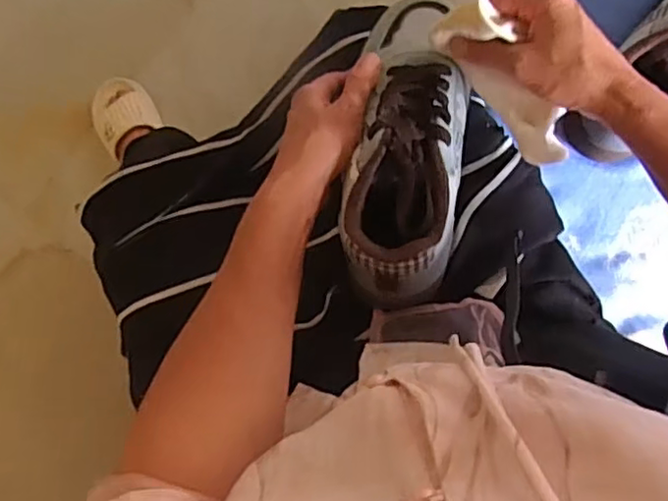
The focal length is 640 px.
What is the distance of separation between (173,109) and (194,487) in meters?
0.96

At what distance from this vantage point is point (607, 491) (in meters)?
0.25

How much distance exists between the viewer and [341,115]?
482 millimetres

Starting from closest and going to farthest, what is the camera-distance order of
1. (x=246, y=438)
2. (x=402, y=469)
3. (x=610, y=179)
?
(x=402, y=469), (x=246, y=438), (x=610, y=179)

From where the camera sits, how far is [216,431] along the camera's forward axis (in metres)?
0.39

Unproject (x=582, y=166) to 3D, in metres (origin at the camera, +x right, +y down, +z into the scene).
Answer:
(0.246, -0.083, 0.611)

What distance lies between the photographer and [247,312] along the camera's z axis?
42.7cm

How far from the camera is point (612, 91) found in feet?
1.33

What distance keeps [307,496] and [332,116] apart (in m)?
0.27

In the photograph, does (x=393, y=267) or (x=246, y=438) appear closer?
(x=246, y=438)

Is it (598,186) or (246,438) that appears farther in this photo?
(598,186)

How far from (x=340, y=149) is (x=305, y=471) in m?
0.24

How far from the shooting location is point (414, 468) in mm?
309

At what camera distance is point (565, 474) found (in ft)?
0.89

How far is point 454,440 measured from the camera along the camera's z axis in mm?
305

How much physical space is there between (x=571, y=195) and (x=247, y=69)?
2.658 ft

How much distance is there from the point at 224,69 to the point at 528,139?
88.0cm

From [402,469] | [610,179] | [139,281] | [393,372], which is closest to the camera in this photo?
[402,469]

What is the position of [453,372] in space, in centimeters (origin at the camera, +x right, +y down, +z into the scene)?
(6.3, 6.4, 33.9)

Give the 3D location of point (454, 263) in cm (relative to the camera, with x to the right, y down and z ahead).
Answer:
(9.8, 1.0, 51.8)

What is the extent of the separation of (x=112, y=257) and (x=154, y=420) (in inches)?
16.38

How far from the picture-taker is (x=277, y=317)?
43.6 cm

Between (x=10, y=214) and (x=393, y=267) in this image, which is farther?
(x=10, y=214)
